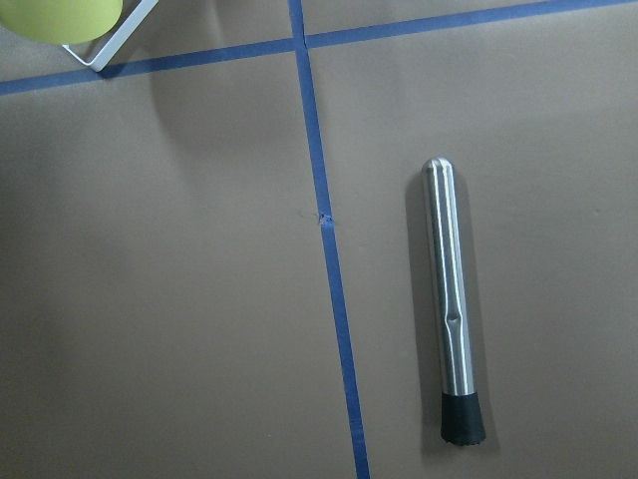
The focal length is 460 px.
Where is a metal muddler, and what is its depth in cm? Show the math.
Location: (462, 423)
Endpoints: (430, 159), (464, 444)
Size in pixels = √((464 - 430)² + (444 - 159)²) = 287 px
Actual size ≈ 20.6 cm
Distance = focal length × actual size / size in pixels = 460 × 20.6 / 287 = 33.0 cm
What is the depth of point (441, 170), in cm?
33.5
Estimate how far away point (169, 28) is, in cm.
34.8
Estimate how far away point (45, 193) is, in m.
0.350
